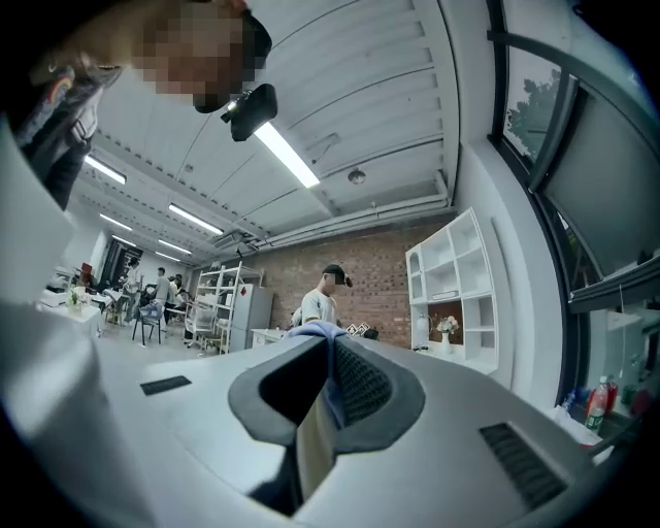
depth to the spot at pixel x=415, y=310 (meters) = 1.59
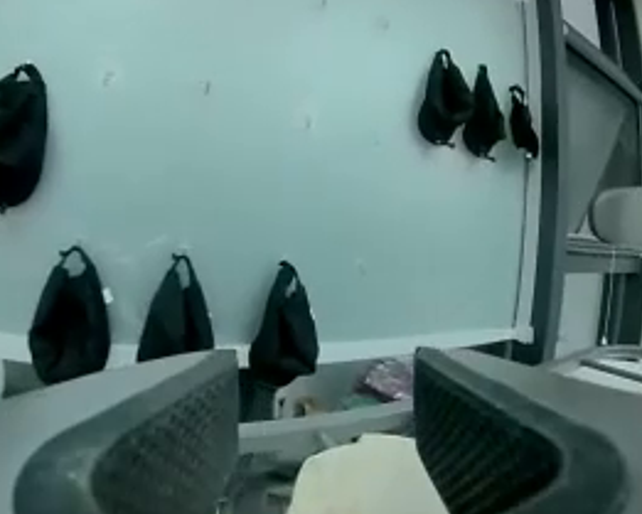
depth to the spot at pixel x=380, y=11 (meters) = 0.80
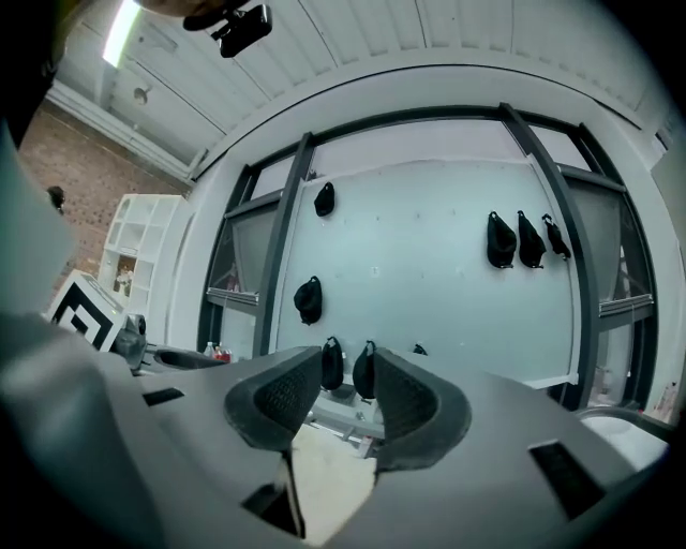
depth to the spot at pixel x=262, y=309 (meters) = 0.87
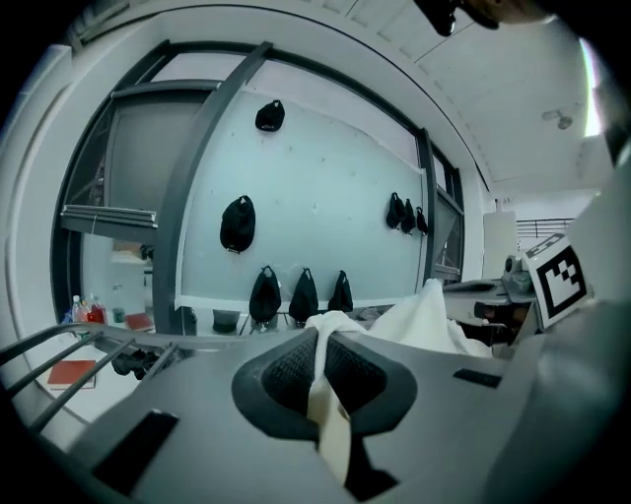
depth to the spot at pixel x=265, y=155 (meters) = 0.64
